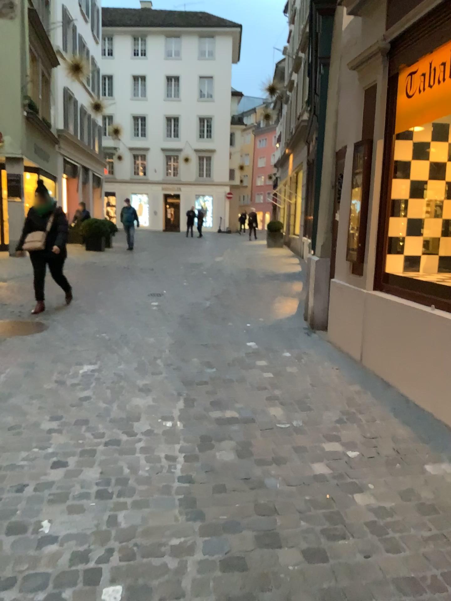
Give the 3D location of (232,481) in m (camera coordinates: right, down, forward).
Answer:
(0.04, 0.88, 2.34)

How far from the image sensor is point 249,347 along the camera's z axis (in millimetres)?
4410

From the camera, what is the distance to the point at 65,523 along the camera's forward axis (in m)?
2.02

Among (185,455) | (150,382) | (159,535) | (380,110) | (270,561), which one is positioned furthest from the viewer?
(380,110)

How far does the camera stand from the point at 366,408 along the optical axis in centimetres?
314

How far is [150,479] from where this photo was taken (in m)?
2.35

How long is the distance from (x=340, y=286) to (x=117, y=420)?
8.13 feet

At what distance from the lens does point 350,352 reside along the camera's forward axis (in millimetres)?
4262

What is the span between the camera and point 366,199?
4074mm

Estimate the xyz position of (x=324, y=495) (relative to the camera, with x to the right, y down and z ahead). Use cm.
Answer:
(44, 89, 222)

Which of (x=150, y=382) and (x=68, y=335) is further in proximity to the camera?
(x=68, y=335)

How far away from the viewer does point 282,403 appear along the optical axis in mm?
3236

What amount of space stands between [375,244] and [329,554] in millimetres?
2653

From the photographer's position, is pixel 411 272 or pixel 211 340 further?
pixel 211 340

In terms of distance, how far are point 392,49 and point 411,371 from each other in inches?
94.6

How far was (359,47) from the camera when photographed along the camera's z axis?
4.13m

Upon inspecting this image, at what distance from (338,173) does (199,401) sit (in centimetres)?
266

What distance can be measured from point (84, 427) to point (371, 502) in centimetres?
162

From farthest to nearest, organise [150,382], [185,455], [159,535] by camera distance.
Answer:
[150,382]
[185,455]
[159,535]

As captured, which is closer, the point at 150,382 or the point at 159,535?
the point at 159,535

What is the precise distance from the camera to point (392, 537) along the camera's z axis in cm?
194

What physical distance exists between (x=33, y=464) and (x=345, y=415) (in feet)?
5.84

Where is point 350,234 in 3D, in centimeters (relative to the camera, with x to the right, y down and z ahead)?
(115, -54, 460)
